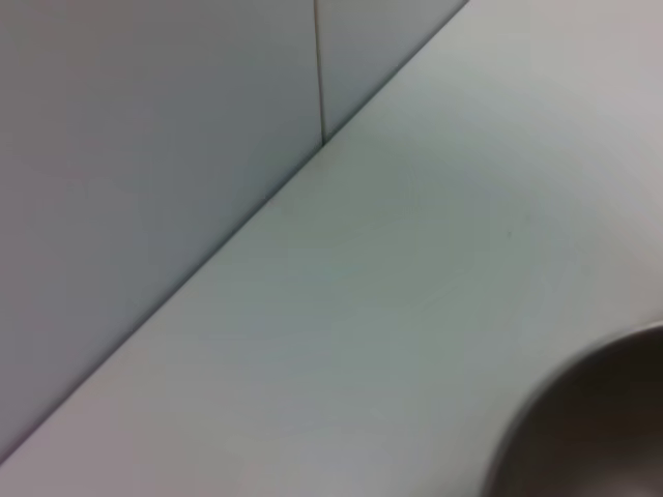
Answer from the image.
which is nearer, the spot at pixel [458, 167] or the spot at pixel [291, 375]
the spot at pixel [291, 375]
How far back from the lens is the spot at pixel [530, 147]?
~42.0 centimetres
Can you estimate how far the spot at pixel [623, 29] is from the spot at pixel [291, 375]?
~36.8 centimetres
